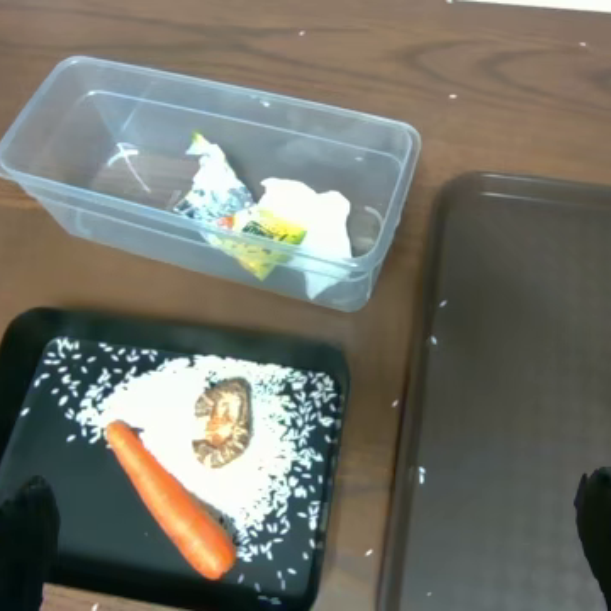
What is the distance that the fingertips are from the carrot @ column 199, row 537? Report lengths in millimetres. ~303 mm
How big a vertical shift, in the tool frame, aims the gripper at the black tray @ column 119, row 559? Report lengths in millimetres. down 255 mm
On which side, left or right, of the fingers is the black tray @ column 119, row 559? left
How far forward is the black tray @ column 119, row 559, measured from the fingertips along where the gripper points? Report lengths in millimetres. ~194 mm
